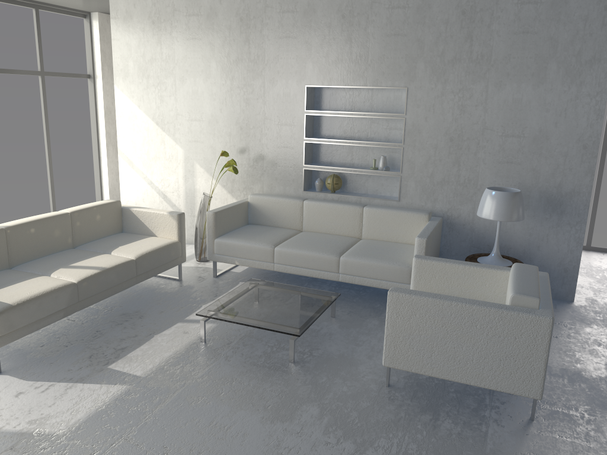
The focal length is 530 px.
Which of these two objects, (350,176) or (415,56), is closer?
(415,56)

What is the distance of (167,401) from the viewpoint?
9.04ft

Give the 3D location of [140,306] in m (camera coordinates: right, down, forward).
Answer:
(-1.23, 0.60, 3.96)

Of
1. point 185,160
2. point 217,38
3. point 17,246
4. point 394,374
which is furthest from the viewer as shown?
point 185,160

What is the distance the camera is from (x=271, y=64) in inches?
192

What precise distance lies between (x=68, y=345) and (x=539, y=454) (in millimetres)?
2750

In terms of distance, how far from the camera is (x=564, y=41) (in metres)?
3.95

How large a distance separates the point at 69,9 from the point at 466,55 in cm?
462

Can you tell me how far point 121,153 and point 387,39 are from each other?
3.11 m

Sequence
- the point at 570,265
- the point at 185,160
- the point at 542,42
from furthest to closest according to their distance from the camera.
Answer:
the point at 185,160 → the point at 570,265 → the point at 542,42

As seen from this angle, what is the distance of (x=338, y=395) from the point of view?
286cm

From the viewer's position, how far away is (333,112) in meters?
4.74

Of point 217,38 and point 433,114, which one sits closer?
point 433,114

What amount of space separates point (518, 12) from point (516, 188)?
53.4 inches

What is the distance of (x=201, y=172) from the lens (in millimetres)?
5421

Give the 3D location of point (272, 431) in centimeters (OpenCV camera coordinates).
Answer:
(-15, 98, 254)

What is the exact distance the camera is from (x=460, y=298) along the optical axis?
2680mm

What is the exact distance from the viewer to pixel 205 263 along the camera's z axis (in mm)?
5019

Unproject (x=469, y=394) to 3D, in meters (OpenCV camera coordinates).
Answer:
(0.92, 0.92, 2.90)

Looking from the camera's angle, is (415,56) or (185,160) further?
(185,160)

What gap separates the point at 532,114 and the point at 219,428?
3.30 m

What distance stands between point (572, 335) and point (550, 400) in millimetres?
990

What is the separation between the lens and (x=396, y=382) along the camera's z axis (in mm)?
3005
